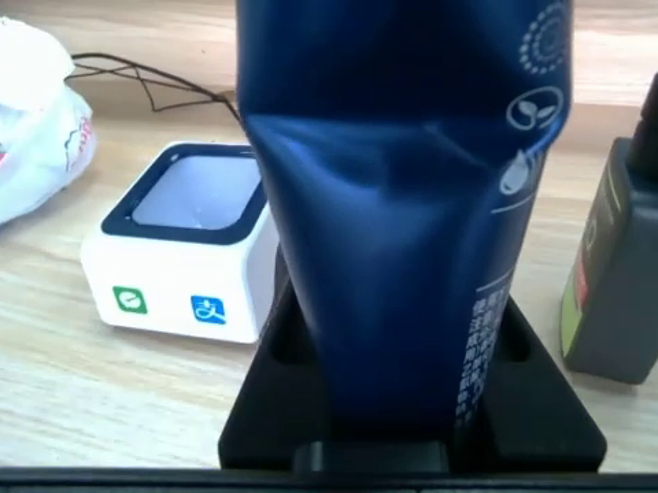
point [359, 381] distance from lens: 6 cm
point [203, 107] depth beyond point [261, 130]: 49 cm
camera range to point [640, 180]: 16 cm
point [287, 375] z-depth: 8 cm
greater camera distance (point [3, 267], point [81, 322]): Point [3, 267]
